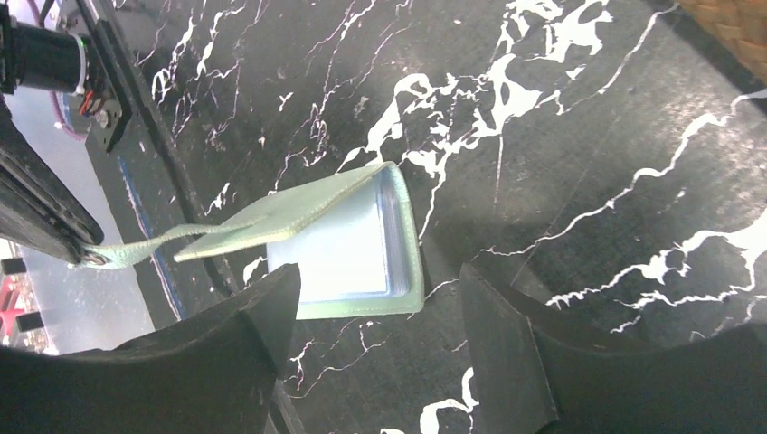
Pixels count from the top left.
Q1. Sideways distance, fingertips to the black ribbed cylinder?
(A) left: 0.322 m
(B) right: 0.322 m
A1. A

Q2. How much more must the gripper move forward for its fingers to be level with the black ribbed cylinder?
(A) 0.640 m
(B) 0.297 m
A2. B

